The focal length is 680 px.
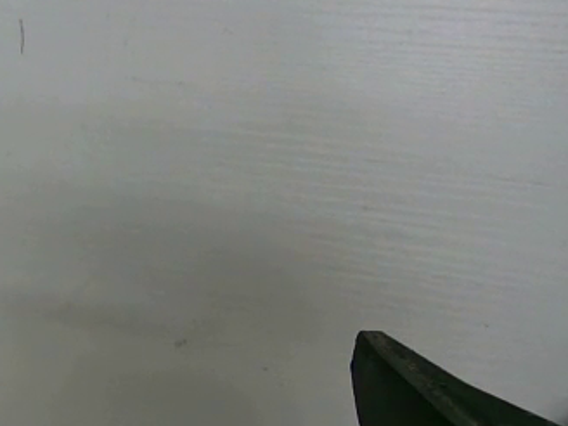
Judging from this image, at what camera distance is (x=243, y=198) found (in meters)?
0.274

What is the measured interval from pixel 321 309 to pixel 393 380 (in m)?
0.165

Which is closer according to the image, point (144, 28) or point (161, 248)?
point (144, 28)

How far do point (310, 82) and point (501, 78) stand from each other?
68 millimetres

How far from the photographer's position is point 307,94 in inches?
10.41

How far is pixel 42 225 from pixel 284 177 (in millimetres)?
103

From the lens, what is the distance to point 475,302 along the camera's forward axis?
28.4 cm

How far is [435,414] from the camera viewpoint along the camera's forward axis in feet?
0.324

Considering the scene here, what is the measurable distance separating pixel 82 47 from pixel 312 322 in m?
0.144

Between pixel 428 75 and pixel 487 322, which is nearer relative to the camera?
pixel 428 75

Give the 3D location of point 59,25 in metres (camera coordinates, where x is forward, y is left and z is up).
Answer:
(0.257, 0.086, 0.072)

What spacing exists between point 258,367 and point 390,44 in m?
0.140

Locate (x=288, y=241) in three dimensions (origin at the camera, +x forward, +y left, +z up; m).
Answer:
(0.278, -0.001, -0.012)

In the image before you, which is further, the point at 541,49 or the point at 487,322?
the point at 487,322

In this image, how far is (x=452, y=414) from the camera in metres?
0.096

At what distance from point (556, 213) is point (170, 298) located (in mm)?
155

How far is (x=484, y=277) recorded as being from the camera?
0.282m

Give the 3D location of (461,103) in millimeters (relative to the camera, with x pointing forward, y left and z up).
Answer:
(266, -64, 40)

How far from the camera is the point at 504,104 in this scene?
26.6cm

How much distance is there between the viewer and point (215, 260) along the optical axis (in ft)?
0.919

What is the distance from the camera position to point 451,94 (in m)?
0.265
